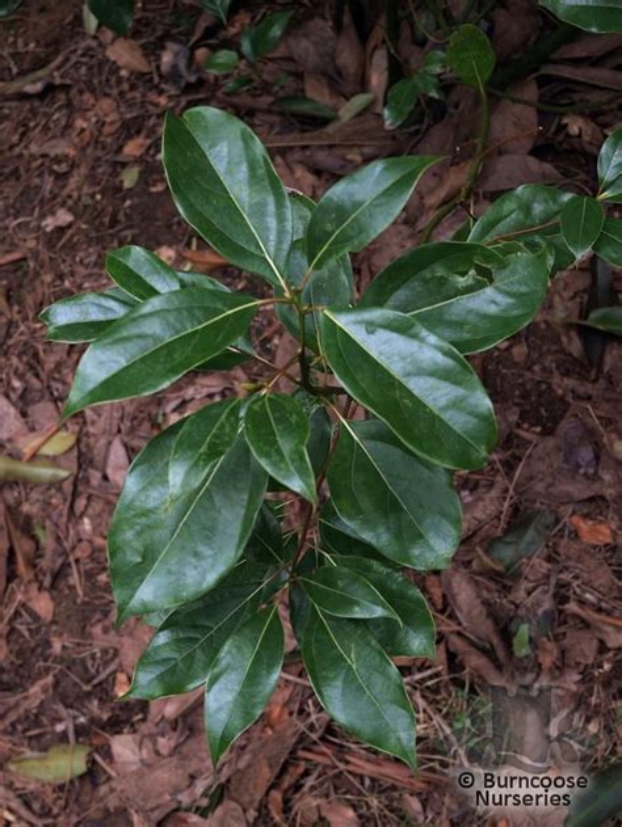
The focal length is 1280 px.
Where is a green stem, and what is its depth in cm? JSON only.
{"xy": [470, 173], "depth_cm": 88.2}
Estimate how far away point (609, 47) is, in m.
1.262
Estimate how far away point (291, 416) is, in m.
0.713
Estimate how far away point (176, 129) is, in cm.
76.7
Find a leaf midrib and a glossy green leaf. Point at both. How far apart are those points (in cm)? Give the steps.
Leaf midrib: pixel (168, 340), depth ≈ 71.4 cm
Glossy green leaf: pixel (181, 517), depth ≈ 74.2 cm
Offset in the image plane ≈ 10.2 cm
Depth offset = 74.2 - 71.4 = 2.8 cm
Distance = sqrt(offset in the image plane^2 + depth offset^2) = sqrt(10.2^2 + 2.8^2) = 10.6 cm
